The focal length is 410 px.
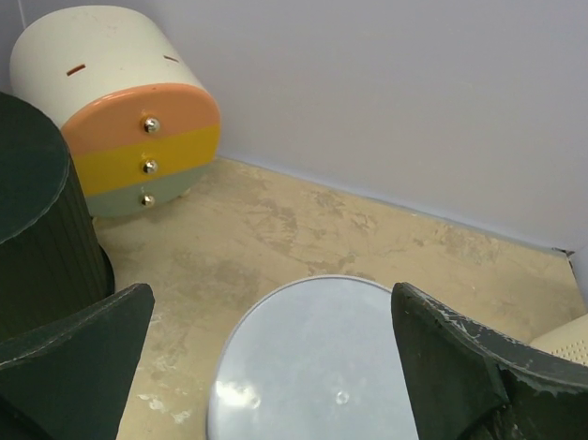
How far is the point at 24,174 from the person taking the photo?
327mm

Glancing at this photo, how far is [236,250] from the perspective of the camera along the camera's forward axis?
671mm

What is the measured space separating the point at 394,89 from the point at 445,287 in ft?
1.25

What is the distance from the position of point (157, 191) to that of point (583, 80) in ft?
2.21

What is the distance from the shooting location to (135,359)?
0.13 meters

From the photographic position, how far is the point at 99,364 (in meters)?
0.10

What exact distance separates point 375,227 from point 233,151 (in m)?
0.32

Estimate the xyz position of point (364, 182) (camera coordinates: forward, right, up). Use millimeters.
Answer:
(816, 141, 77)

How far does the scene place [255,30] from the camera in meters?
0.59

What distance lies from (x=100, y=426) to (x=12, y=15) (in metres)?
0.69

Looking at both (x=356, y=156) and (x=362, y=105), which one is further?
(x=356, y=156)

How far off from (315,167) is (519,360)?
72.8 centimetres

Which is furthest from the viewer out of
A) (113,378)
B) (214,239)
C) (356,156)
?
(356,156)

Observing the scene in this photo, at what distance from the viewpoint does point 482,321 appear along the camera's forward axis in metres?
0.75

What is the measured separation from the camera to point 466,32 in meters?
0.57

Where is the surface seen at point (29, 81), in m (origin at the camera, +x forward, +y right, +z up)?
(0.474, -0.313, 0.164)

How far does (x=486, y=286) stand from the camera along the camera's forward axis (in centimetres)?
80.1

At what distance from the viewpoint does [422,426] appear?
114 millimetres

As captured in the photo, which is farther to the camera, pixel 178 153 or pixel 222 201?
pixel 222 201

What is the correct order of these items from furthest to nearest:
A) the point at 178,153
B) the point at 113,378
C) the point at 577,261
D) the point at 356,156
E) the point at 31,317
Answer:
the point at 577,261, the point at 356,156, the point at 178,153, the point at 31,317, the point at 113,378

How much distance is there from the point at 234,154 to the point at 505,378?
2.433 feet

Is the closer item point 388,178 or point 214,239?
point 214,239

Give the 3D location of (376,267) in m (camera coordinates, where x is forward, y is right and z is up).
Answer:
(0.743, 0.152, -0.087)
